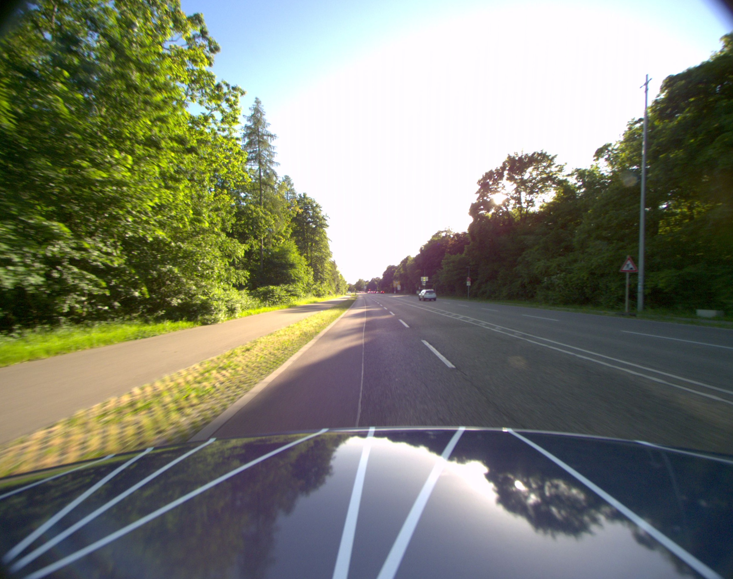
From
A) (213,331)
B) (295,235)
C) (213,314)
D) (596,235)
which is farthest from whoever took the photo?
(295,235)

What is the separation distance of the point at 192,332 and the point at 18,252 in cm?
561

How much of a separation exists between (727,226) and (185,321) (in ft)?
83.1

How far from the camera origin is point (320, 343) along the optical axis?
8853 mm

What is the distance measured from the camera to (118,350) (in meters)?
7.96

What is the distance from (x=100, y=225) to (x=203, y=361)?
5.97 m

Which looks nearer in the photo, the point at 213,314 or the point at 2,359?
the point at 2,359

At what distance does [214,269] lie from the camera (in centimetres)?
1194

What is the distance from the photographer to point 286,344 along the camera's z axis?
8608 mm

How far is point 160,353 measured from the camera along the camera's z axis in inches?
298

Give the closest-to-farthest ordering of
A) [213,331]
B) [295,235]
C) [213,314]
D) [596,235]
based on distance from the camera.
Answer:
1. [213,331]
2. [213,314]
3. [596,235]
4. [295,235]

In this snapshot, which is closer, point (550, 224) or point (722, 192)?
point (722, 192)

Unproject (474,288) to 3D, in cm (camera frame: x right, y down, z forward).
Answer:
(1755, -13, 4242)

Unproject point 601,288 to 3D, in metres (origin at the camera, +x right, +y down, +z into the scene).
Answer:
(16.87, -0.09, 18.65)

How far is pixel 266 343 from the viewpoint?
348 inches

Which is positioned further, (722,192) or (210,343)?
(722,192)

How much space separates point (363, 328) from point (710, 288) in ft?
59.0

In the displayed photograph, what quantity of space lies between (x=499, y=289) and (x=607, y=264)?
17.3m

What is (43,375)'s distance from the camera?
5667 mm

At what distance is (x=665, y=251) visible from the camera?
670 inches

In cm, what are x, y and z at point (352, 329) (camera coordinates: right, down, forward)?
(-59, 179, 1184)

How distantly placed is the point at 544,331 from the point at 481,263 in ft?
115

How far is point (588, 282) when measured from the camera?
64.8 feet
